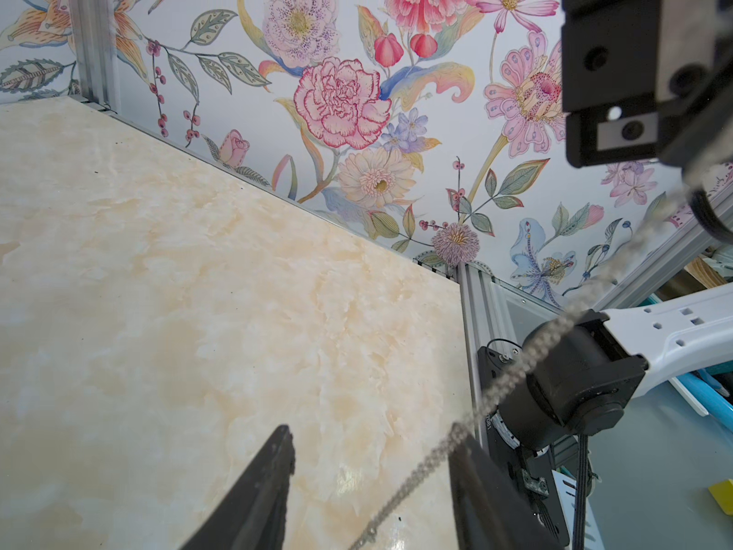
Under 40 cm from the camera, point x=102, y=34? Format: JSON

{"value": false}

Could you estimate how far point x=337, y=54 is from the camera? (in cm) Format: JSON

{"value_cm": 47.1}

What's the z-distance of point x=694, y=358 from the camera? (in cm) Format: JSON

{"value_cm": 24.7}

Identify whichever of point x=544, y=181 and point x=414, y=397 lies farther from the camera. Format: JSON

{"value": "point x=544, y=181"}

